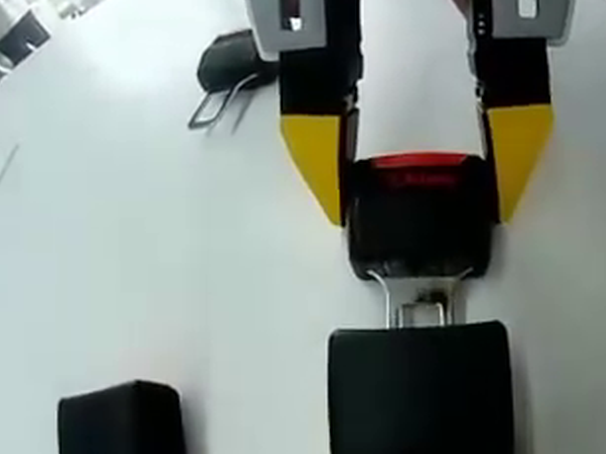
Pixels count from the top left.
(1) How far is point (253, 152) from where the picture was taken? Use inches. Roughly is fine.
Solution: approximately 8 in
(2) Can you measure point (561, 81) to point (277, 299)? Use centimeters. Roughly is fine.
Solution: approximately 17 cm
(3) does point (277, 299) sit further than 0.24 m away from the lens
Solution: no
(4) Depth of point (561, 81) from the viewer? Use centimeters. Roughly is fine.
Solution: approximately 18 cm
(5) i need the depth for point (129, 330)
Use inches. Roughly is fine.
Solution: approximately 7 in
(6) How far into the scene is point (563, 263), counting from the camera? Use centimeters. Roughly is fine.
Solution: approximately 13 cm
